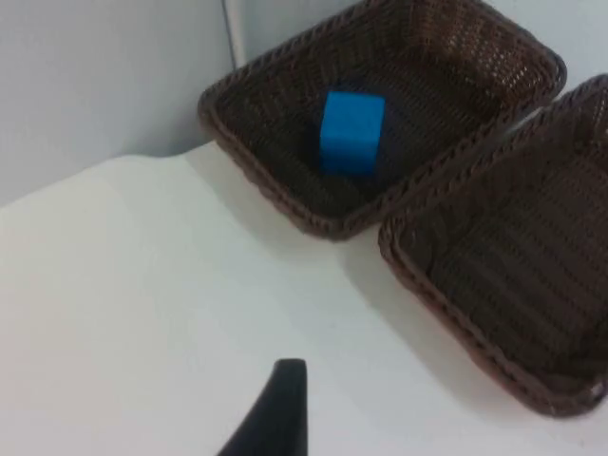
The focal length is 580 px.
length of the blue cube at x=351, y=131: 70 mm
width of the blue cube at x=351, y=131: 49 mm
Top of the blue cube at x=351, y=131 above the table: 72 mm
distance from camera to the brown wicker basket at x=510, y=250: 488 mm
